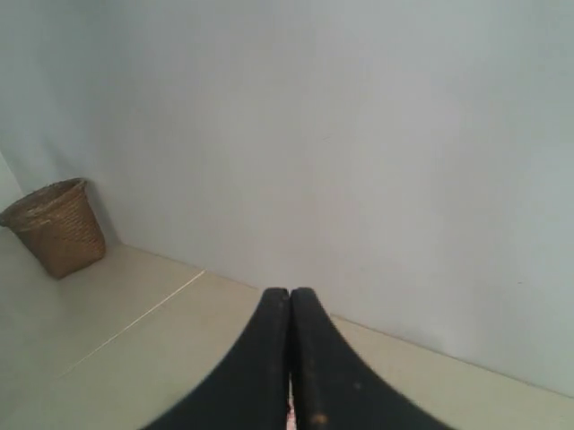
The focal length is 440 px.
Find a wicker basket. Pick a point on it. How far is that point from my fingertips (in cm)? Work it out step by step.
Where the fingertips would meet: at (291, 321), depth ≈ 12.0 cm
Wicker basket: at (56, 227), depth ≈ 97.3 cm
Forward = object depth - fingertip depth = 97.3 - 12.0 = 85.3 cm
Right of the fingertips ≈ -50.1 cm
Down from the fingertips ≈ 3.1 cm
Distance = √(forward² + right² + down²) = √(85.3² + (-50.1)² + 3.1²) = 99.0 cm
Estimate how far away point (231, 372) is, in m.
0.077
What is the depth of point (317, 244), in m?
0.700
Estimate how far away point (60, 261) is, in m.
1.020
